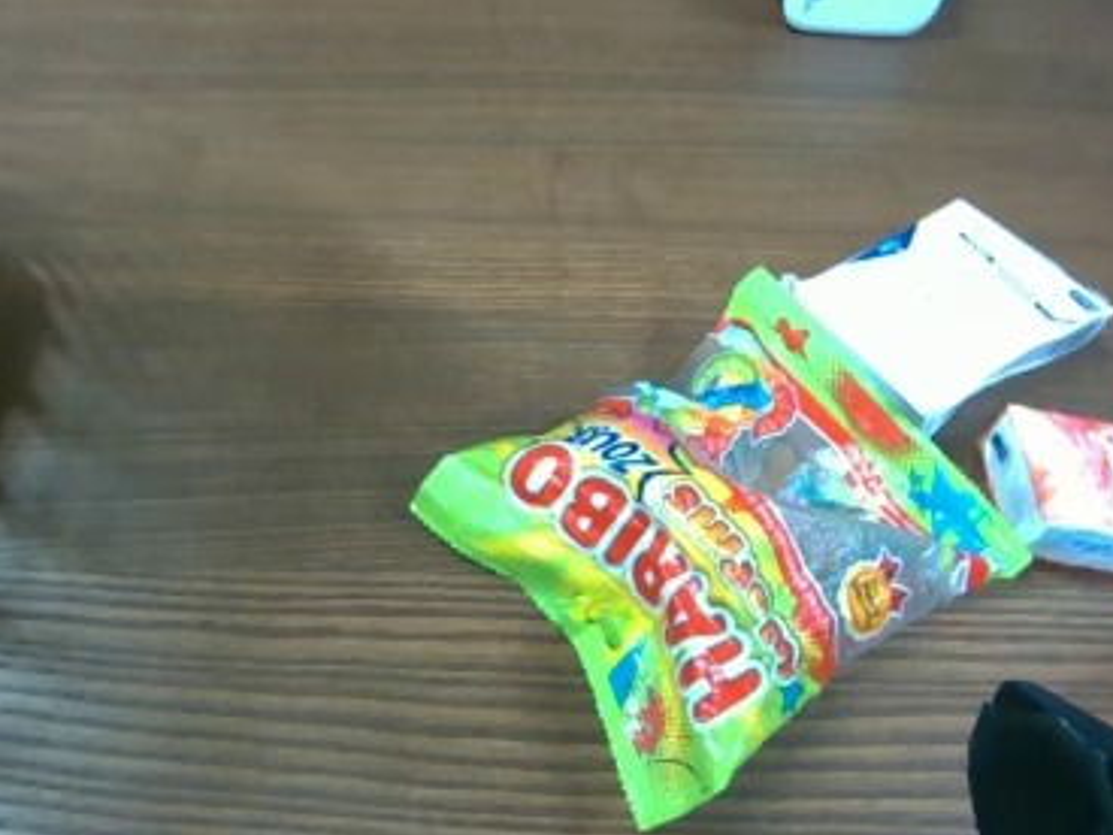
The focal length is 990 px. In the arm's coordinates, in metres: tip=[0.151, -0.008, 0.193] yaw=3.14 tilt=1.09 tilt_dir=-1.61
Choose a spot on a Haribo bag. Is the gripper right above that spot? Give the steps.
Haribo bag: at (730, 524)
Spot straight below the gripper: below the image
Offset right in the image ≈ 0.089 m
Offset up in the image ≈ 0.113 m
Image right, in the arm's axes = (cos(yaw), sin(yaw)) = (cos(3.14), sin(3.14)) = (-1.000, 0.002)
Image up, in the arm's axes = (-sin(yaw), cos(yaw)) = (-0.002, -1.000)
Move = offset right × image right + offset up × image up = 0.089 × (-1.000, 0.002) + 0.113 × (-0.002, -1.000) = (-0.089, -0.113) m
Goal = tip + move = (0.151, -0.008) + (-0.089, -0.113) = (0.062, -0.121) m
Distance to move = √((-0.089)² + (-0.113)²) = 0.144 m
Lined up (within 0.02 m)? 0.144 ≥ 0.02, so no
